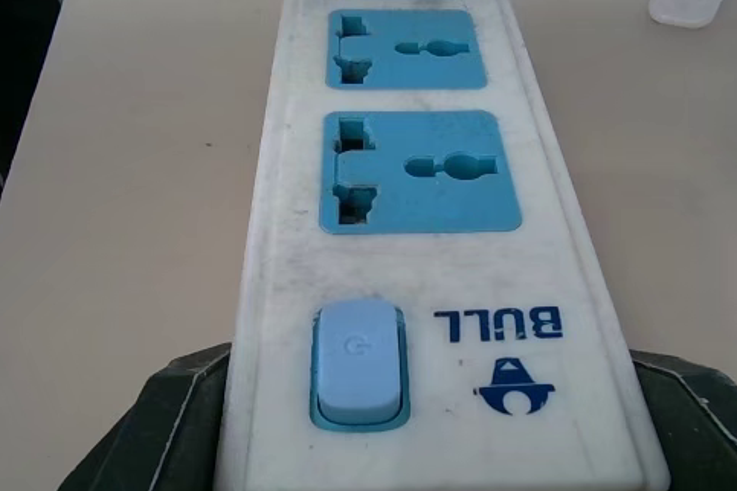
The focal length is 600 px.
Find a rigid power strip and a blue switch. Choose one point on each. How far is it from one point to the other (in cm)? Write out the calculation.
Rigid power strip: pixel (437, 409), depth ≈ 7.5 cm
Blue switch: pixel (359, 348), depth ≈ 7.7 cm
Offset in the image plane ≈ 1.2 cm
Depth offset = 7.7 − 7.5 = 0.2 cm
Straight-line distance = √(offset in the image plane² + depth offset²) = √(1.2² + 0.2²) = 1.2 cm
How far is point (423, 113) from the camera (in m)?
0.112
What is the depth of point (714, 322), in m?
0.133
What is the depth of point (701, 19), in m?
0.206
